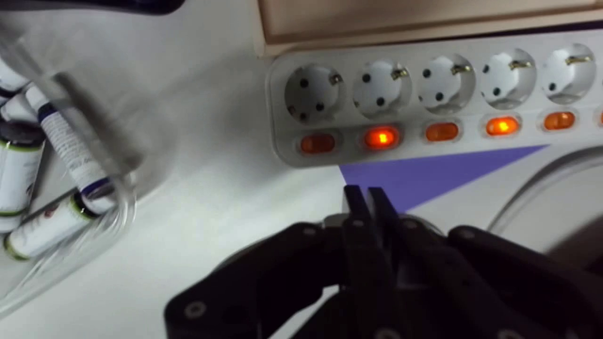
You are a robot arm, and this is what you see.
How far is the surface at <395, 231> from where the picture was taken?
Its depth is about 0.129 metres.
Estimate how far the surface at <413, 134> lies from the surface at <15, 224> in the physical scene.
Somewhere around 0.275 metres.
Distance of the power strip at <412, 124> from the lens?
About 0.223 metres from the camera.
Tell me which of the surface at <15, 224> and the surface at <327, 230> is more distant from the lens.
It's the surface at <15, 224>.
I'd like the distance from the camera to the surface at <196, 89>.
0.245 metres from the camera.
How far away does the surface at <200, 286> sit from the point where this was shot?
The depth is 0.093 metres.
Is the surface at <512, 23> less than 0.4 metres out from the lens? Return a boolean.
True
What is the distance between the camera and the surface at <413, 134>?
That's 0.226 metres.
